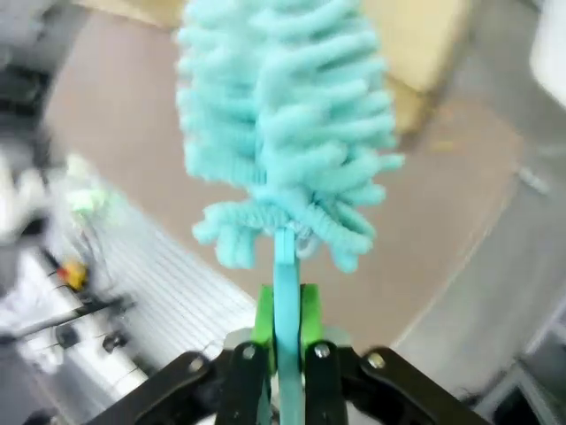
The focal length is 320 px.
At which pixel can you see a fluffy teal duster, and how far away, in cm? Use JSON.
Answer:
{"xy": [287, 123], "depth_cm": 10.1}

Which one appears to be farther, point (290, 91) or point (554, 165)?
point (554, 165)

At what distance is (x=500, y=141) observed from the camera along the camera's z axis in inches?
18.99

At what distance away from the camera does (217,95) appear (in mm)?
108

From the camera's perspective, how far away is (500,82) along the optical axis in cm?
114.5

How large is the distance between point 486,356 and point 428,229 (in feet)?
4.015

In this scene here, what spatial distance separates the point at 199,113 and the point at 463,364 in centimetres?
168.1

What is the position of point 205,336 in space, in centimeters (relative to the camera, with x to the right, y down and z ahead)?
(-22.2, 33.8, 86.2)

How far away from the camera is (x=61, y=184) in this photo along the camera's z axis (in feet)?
2.688

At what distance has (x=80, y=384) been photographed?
94.9 centimetres

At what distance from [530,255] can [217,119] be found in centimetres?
160.4

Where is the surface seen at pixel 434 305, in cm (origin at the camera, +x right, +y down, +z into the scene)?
(70.6, 39.9, 133.1)

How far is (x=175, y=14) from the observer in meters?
0.474

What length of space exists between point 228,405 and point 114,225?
1018mm

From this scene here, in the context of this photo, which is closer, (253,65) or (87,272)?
(253,65)

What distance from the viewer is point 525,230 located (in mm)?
1174

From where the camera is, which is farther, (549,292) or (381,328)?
(549,292)

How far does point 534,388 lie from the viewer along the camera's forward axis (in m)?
0.889
